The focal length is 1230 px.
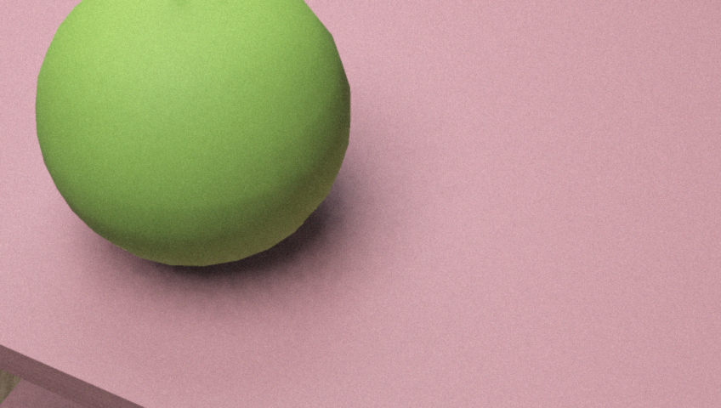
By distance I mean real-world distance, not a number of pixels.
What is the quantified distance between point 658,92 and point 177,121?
0.530 feet

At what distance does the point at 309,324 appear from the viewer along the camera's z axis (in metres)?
0.303

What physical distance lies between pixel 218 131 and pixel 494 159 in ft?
0.335

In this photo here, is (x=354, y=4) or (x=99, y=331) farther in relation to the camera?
(x=354, y=4)

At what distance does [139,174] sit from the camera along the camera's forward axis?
0.888 feet

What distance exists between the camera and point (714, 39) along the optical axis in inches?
15.01

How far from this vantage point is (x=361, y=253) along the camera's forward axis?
0.319 meters

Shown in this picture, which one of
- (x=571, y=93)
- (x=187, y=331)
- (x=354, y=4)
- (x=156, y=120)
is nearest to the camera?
(x=156, y=120)

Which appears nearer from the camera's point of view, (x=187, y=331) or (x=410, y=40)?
(x=187, y=331)

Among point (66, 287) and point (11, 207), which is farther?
point (11, 207)

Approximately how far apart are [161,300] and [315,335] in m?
0.041

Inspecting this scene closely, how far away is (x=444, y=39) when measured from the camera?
0.382m

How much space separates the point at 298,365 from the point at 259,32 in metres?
0.080

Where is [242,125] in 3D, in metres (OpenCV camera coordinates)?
(-0.026, -0.017, 0.270)

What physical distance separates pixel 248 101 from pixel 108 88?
0.102 ft

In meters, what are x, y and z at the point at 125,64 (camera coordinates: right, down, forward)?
(-0.052, -0.031, 0.270)

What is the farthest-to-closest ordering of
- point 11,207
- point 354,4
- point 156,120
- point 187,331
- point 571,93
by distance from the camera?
1. point 354,4
2. point 571,93
3. point 11,207
4. point 187,331
5. point 156,120

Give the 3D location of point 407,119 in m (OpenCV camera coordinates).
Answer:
(0.014, -0.025, 0.356)

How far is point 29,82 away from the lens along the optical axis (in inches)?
14.52

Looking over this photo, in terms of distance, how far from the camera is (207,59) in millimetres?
269

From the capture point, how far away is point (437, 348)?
0.297m

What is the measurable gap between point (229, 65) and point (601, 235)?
0.113 m

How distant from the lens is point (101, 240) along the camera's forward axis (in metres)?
0.323
